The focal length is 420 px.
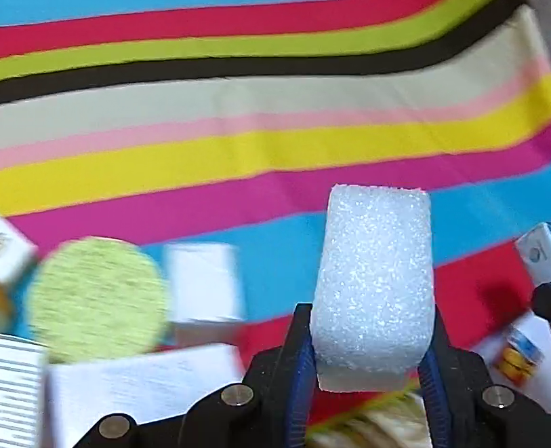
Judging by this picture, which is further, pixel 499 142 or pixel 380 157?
pixel 499 142

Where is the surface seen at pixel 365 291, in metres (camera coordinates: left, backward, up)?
(-0.023, -0.105, -0.018)

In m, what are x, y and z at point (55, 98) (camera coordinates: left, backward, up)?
(0.196, -0.317, 0.102)

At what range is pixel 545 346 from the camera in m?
0.37

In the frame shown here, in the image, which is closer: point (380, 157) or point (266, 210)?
point (266, 210)

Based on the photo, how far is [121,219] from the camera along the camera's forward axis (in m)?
0.26

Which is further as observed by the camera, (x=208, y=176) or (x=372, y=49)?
(x=372, y=49)

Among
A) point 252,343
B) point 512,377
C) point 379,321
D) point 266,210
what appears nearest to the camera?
point 379,321

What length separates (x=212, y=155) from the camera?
308mm

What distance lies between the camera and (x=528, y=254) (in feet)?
0.64

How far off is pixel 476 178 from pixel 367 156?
11.3cm

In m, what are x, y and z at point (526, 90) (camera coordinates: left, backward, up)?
(-0.282, -0.396, 0.153)

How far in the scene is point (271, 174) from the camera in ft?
1.01

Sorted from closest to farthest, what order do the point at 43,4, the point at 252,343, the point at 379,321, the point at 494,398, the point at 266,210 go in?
the point at 494,398 → the point at 379,321 → the point at 252,343 → the point at 266,210 → the point at 43,4

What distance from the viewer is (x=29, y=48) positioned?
35.9cm

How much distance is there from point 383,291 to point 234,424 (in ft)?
0.17

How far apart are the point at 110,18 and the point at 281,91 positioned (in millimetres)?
231

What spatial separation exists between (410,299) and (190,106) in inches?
11.29

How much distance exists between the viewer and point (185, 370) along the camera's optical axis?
6.67 inches

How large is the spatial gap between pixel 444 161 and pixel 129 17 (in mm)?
382

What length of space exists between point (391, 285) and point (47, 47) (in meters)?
0.43

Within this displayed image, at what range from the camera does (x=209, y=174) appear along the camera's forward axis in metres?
0.30

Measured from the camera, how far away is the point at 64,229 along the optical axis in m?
0.24
